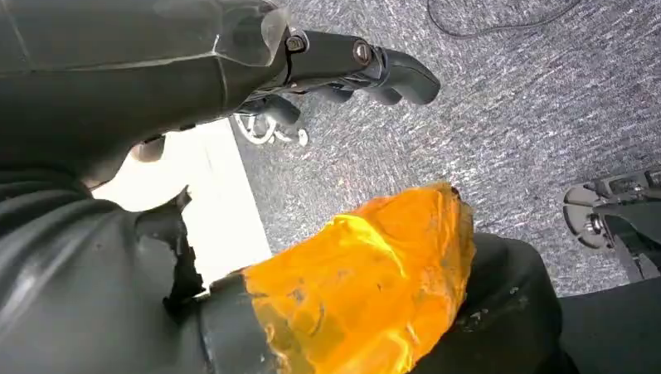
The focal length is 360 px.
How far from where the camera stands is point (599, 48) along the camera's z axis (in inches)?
16.41

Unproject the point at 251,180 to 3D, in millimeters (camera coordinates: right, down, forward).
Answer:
(-224, -19, 1034)

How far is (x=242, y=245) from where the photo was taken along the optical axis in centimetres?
102.8

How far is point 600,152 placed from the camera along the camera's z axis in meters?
0.44

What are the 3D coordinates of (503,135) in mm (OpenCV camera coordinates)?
(258, -77, 522)

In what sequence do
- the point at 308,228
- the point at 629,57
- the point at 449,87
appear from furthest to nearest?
1. the point at 308,228
2. the point at 449,87
3. the point at 629,57

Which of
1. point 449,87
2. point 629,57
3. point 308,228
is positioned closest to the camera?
point 629,57

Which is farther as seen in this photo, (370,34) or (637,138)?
(370,34)

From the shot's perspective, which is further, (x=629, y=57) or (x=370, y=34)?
(x=370, y=34)

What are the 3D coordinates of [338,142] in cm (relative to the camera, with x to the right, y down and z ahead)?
(1.9, -9.5, 76.0)

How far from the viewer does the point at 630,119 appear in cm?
41.3

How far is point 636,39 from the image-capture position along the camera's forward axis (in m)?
0.39

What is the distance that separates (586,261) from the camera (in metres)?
0.49

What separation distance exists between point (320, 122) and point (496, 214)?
0.41 metres

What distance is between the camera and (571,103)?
451 mm

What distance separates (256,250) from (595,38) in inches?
35.70

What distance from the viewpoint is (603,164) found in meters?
0.44

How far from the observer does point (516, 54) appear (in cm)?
48.3

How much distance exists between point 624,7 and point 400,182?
40.2cm

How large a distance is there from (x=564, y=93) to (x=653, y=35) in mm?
101

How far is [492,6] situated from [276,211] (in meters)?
0.70

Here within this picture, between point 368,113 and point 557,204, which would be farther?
point 368,113

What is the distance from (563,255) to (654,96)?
0.779 feet
